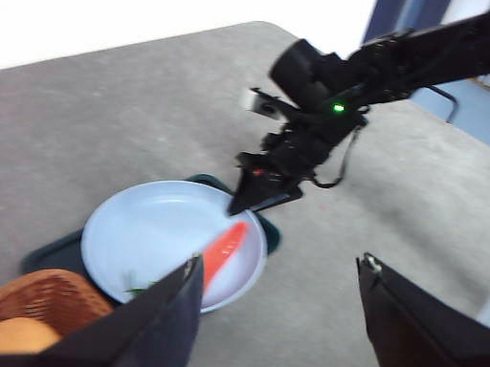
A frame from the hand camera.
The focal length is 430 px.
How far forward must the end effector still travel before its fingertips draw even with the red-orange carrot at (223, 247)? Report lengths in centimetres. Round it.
36 cm
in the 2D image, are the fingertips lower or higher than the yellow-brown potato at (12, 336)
higher
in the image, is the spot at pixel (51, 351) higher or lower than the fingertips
lower
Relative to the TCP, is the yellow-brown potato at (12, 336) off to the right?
no
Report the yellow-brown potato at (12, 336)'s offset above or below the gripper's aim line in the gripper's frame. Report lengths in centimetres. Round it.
16 cm down
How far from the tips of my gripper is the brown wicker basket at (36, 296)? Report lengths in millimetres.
356 mm
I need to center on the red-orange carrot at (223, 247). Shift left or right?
left
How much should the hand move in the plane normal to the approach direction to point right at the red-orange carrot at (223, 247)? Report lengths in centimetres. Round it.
7 cm left / 20 cm down
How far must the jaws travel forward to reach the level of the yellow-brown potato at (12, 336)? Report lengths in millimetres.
163 mm
